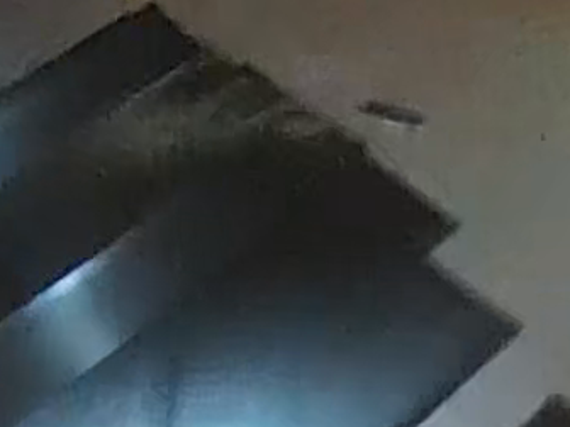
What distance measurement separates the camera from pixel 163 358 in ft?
1.880

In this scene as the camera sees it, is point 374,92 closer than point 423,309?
No

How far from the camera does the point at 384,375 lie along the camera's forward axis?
0.573 m

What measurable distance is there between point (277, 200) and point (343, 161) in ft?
0.183

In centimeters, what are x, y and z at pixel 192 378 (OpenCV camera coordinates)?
(-5.0, 9.0, 56.7)

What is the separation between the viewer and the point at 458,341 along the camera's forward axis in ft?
1.934

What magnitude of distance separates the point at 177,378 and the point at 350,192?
0.168 metres

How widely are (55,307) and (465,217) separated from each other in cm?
25.0

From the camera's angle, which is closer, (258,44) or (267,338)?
(267,338)

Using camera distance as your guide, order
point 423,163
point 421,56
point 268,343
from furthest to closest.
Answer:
point 421,56 > point 423,163 > point 268,343

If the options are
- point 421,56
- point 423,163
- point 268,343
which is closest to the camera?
point 268,343

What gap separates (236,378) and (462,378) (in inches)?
4.88

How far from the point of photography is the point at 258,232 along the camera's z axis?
0.629m

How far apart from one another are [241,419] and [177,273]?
0.102 meters

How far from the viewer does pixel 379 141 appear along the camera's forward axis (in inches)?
26.94

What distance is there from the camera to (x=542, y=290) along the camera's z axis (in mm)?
608

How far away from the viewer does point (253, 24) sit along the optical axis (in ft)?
2.545

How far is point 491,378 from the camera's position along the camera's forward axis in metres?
0.574

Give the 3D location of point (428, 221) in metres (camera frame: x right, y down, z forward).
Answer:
(0.087, 0.005, 0.638)

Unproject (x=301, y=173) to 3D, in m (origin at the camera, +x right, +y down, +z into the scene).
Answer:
(0.010, -0.025, 0.665)

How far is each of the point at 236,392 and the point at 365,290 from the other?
10.0cm

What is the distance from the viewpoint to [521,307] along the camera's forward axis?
23.69 inches

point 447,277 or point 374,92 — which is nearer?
point 447,277
